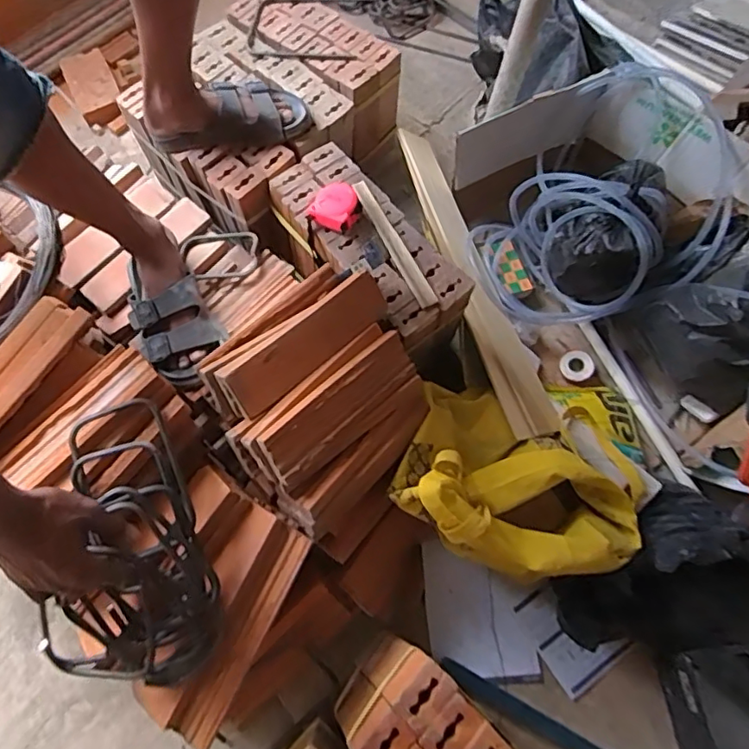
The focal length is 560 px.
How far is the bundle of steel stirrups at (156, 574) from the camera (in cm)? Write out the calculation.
Endpoints: (149, 399), (113, 678)
True size ≈ 30.3 cm
Size in the image = √((149 - 113)² + (678 - 399)²) = 281 px
Depth = focal length × true size / size in the image = 560 × 30.3 / 281 = 60.4 cm
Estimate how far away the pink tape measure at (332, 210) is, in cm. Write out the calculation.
Endpoints: (350, 184), (322, 227)
True size ≈ 7.7 cm
Size in the image = √((350 - 322)² + (227 - 184)²) = 51 px
Depth = focal length × true size / size in the image = 560 × 7.7 / 51 = 84.5 cm
